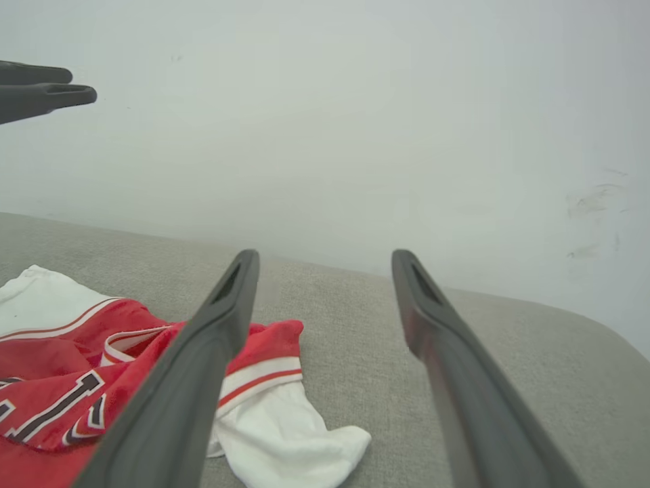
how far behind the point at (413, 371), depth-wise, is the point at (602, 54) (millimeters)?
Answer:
Just about 175 mm.
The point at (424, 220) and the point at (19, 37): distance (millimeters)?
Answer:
Close to 829 mm.
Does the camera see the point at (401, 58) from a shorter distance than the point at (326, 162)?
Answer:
yes
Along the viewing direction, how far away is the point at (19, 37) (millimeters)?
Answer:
575 mm from the camera.
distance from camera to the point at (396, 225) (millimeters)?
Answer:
Its depth is about 606 mm.
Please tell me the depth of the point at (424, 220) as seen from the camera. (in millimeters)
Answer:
Roughly 596 mm from the viewpoint.
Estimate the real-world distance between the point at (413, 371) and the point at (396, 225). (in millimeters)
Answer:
I get 355 mm.
